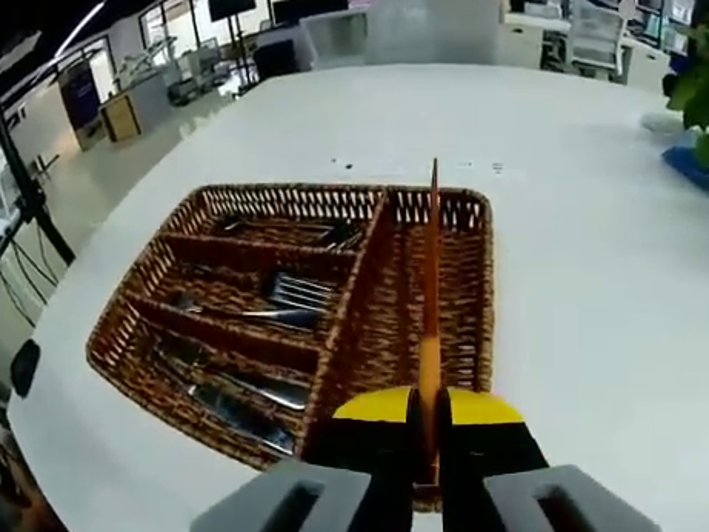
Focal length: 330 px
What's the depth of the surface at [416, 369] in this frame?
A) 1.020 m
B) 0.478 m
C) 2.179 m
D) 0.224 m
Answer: D)
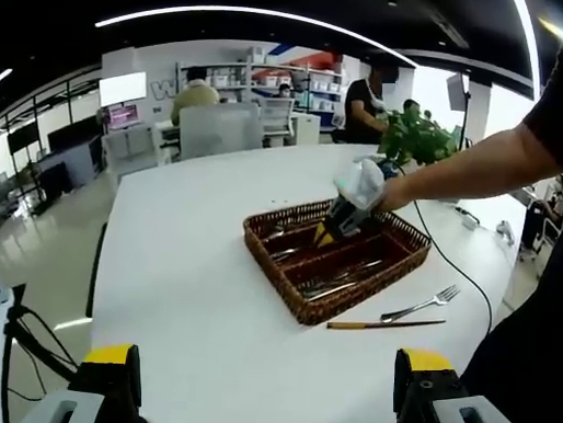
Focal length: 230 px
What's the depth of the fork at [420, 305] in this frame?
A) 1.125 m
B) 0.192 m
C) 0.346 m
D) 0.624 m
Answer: C)
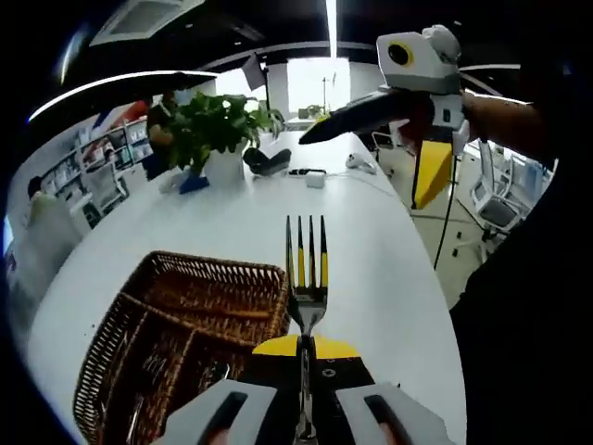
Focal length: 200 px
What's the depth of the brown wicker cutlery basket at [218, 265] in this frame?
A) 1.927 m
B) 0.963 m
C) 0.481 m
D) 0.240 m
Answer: D)
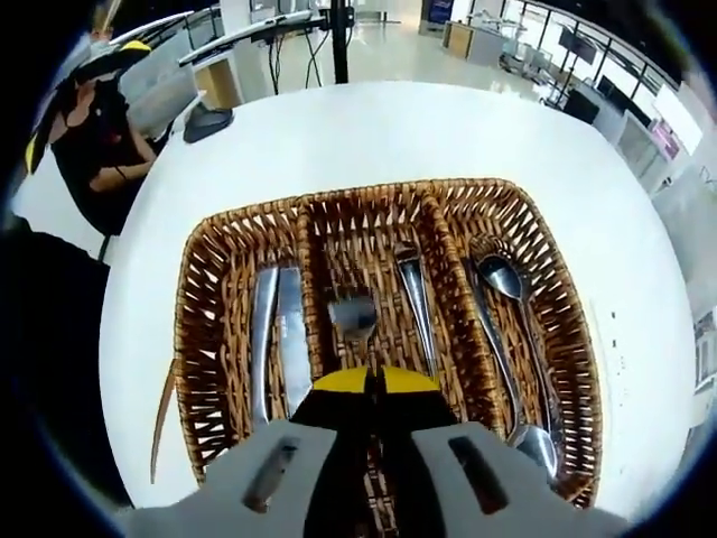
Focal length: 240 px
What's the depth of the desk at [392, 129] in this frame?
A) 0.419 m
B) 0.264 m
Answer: B)
